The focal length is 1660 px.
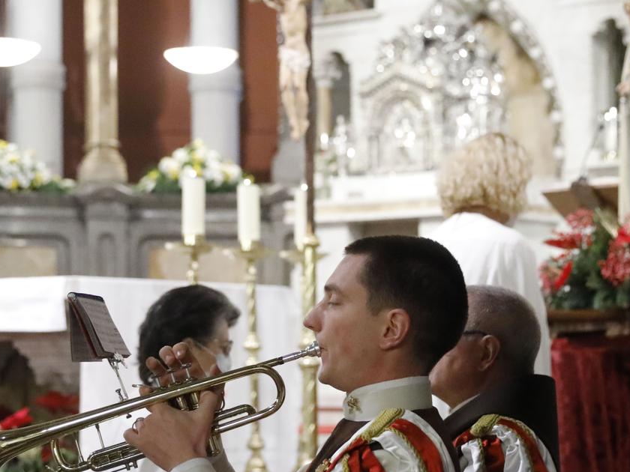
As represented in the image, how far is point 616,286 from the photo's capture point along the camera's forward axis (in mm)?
5960

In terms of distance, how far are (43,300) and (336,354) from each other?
346cm

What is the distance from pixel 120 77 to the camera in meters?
14.8

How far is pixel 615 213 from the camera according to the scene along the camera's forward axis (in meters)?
9.32

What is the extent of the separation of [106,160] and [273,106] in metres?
1.91

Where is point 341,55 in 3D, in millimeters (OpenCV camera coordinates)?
(204, -1375, 12695)

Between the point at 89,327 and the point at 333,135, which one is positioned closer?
the point at 89,327

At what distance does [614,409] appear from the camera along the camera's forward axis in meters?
5.85

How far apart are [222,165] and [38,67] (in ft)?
6.33

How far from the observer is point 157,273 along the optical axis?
13045 mm

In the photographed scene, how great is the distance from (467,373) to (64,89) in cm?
1124

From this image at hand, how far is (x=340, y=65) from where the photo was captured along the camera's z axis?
42.2ft

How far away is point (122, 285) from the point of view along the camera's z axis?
5.89 m

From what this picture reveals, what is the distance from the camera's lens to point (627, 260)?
233 inches

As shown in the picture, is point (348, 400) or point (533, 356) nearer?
point (348, 400)

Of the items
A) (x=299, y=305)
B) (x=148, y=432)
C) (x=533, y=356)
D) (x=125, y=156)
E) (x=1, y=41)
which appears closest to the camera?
(x=148, y=432)

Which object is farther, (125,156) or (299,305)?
(125,156)

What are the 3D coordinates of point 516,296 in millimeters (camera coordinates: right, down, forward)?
(404, 121, 3315)

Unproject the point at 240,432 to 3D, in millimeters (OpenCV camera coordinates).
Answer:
(-296, 780, 6557)

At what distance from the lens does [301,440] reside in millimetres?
6976

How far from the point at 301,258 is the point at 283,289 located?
1.83ft

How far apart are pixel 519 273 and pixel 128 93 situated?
405 inches

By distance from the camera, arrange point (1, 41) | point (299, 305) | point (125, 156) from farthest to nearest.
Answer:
point (125, 156), point (1, 41), point (299, 305)
